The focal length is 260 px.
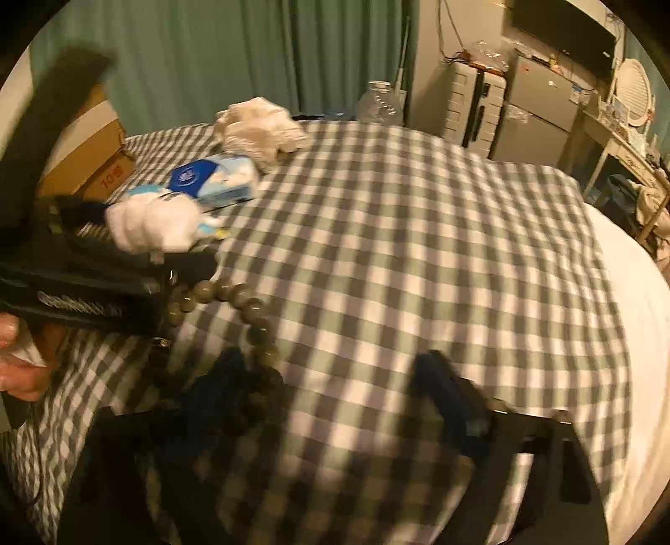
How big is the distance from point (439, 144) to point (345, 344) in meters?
0.189

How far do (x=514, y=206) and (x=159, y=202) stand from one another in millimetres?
243

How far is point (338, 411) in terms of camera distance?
0.320ft

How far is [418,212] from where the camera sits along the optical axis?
15.6cm

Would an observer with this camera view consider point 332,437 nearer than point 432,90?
Yes

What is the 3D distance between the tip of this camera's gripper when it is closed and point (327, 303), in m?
0.027

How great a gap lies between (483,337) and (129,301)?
15.8 centimetres

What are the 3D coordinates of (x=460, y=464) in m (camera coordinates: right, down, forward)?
(0.054, 0.078, 0.080)

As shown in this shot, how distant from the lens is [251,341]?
113mm

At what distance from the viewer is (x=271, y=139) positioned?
0.531ft

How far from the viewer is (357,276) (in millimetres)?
133

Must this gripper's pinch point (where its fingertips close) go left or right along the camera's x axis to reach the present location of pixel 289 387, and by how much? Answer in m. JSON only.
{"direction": "left", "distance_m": 0.021}

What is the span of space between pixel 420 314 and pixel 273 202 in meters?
0.122

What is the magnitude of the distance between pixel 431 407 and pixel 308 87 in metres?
2.028

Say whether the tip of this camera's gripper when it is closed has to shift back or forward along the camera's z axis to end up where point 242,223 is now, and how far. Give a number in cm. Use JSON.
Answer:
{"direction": "forward", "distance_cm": 3.2}

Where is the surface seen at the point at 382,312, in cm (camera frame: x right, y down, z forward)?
(2.3, 1.5, 12.0)

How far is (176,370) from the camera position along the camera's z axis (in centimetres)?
10.3

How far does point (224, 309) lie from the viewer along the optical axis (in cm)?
12.4

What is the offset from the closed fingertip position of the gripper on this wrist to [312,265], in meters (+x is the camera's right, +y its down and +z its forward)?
(-0.013, -0.045, 0.010)

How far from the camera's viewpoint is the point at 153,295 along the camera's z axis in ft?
0.277

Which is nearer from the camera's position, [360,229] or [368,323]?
[368,323]

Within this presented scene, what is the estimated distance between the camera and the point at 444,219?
15.1cm

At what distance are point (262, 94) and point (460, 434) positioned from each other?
191.2cm

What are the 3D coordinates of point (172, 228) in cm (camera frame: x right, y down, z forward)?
(-8.8, -2.9, 11.8)

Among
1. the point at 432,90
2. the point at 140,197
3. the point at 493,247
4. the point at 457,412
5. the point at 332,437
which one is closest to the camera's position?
the point at 457,412

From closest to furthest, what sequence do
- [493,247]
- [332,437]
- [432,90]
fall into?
[332,437], [493,247], [432,90]
